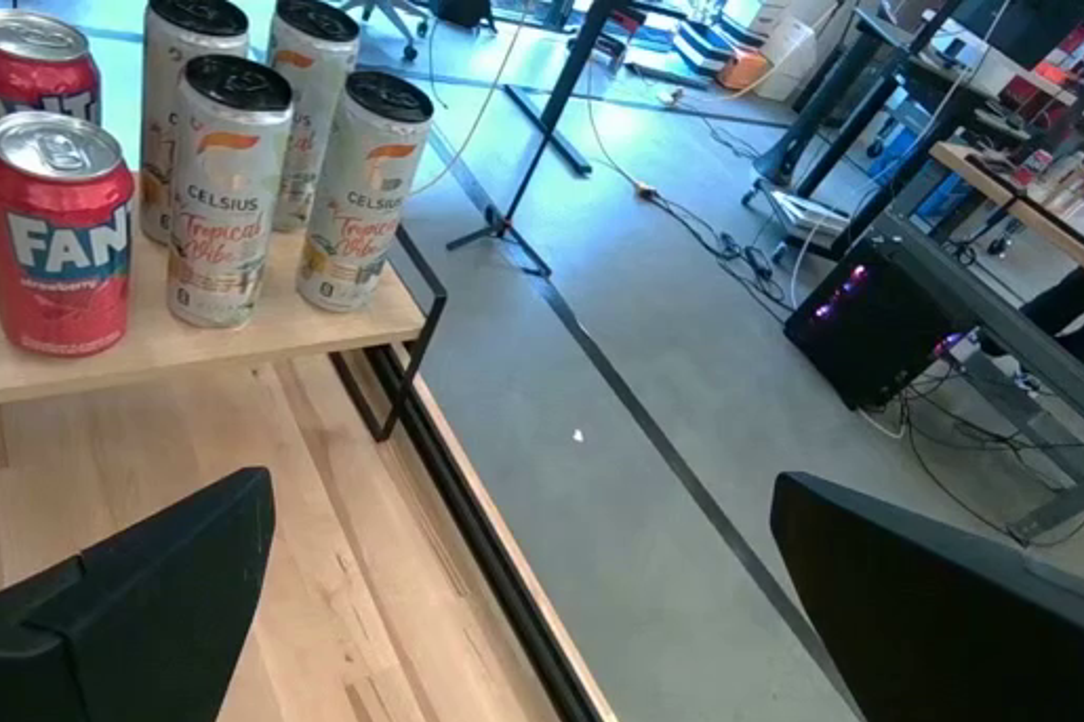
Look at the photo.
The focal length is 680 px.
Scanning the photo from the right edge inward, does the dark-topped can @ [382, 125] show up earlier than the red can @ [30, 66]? yes
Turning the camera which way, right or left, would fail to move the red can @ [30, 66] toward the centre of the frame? right
